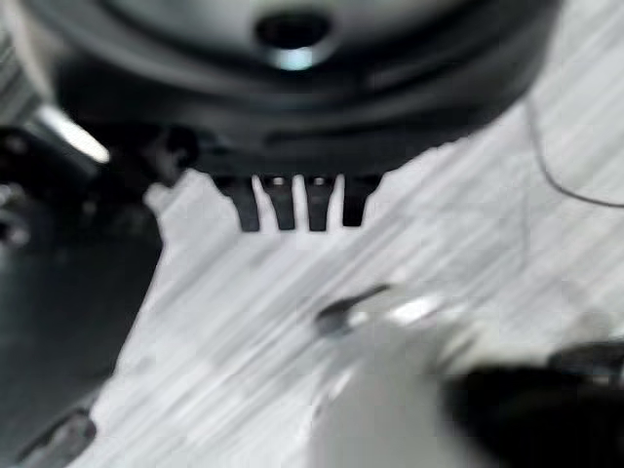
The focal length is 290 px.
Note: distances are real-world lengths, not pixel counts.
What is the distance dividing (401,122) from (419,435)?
0.163 metres

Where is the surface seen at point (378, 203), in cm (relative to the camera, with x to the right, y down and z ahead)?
(13.4, -8.2, 58.7)

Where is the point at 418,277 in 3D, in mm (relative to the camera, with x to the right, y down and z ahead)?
(212, 66, 582)

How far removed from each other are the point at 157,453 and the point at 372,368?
0.765 m

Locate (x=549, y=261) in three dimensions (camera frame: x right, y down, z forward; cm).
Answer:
(45.8, 3.4, 56.7)

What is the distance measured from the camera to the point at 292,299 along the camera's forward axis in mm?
615

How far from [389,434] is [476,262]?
497 millimetres

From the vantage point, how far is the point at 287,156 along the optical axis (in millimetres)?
65

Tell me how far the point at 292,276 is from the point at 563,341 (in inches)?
21.65

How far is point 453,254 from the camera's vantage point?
575mm

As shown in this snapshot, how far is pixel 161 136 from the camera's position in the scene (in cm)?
5.4

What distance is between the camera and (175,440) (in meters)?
0.690

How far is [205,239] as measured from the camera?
641 millimetres

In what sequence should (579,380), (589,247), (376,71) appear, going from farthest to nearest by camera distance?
(589,247) → (579,380) → (376,71)

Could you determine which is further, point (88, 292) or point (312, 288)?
point (312, 288)

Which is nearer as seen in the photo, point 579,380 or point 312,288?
point 579,380

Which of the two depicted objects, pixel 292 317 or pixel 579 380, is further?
pixel 292 317

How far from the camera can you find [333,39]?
4.4 cm

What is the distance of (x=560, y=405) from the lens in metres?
0.128

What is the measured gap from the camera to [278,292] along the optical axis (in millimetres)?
619

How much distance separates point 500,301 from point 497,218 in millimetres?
162

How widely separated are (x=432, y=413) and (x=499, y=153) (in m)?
0.569

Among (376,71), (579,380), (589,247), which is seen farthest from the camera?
(589,247)
